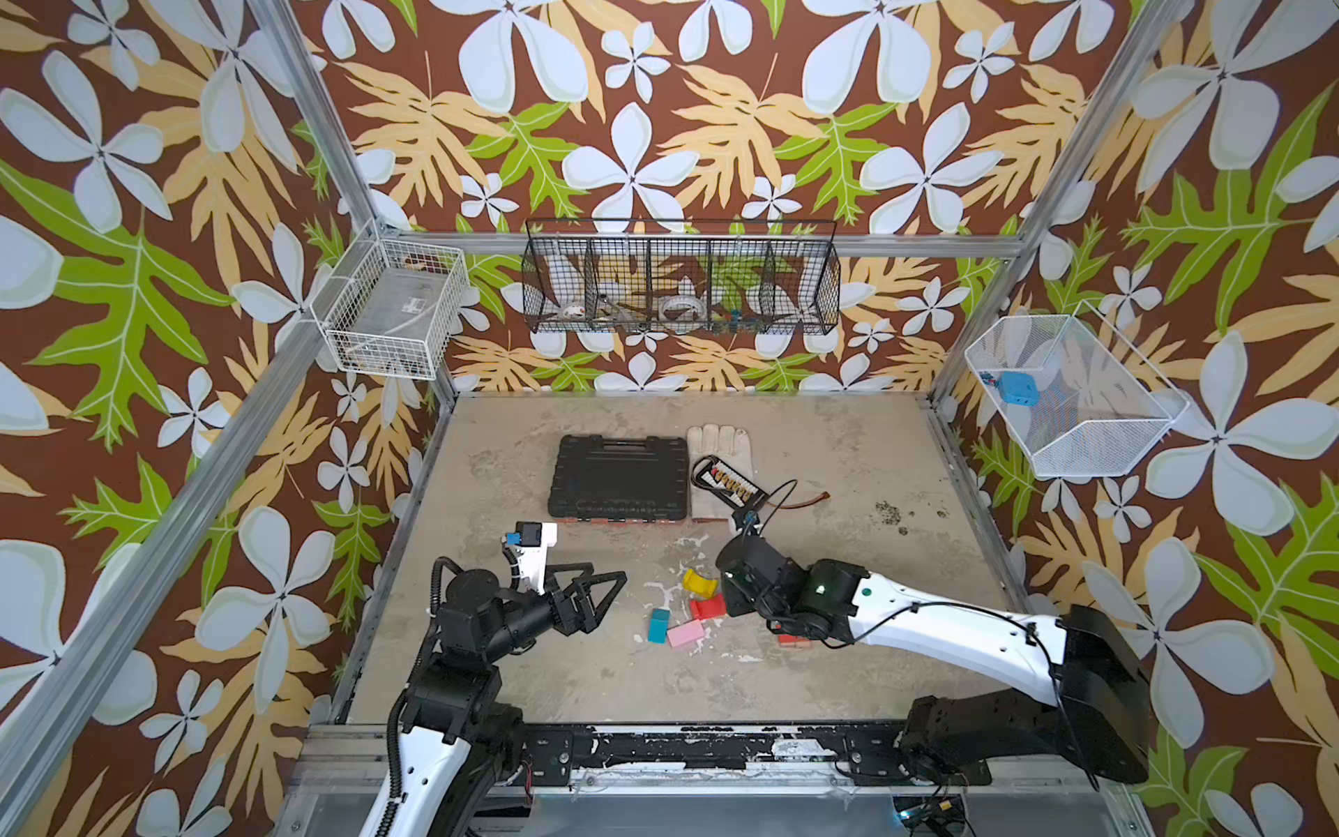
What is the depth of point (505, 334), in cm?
113.2
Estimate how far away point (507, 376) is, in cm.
123.2
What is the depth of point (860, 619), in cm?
52.5
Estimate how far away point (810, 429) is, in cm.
116.7
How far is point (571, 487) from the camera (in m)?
1.003
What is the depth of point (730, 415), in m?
1.206
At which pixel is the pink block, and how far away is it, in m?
(689, 632), 0.867 m
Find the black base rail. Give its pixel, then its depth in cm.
(855, 755), 75.7 cm
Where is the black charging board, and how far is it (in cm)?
(748, 498), 101.3 cm
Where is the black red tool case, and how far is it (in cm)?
(593, 479), 101.2 cm
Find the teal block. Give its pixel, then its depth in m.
(657, 632), 0.869 m
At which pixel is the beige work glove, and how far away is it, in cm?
(733, 444), 111.4 cm
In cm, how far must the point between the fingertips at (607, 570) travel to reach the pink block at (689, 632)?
23.8
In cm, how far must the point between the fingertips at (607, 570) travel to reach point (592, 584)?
8.3
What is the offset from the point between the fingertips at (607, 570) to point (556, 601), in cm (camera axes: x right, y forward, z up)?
-5.2, -9.3, -1.5
